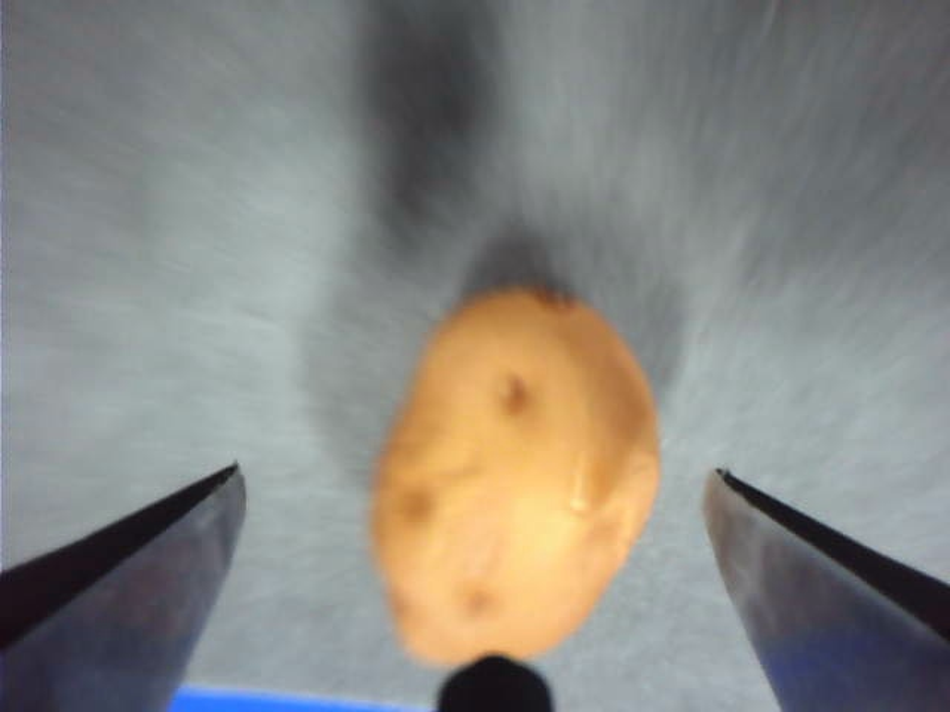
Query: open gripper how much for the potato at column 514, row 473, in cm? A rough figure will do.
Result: 7 centimeters.
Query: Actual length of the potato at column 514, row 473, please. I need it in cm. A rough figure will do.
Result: 10 centimeters.
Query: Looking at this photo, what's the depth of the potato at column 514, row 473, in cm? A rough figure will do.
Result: 15 centimeters.
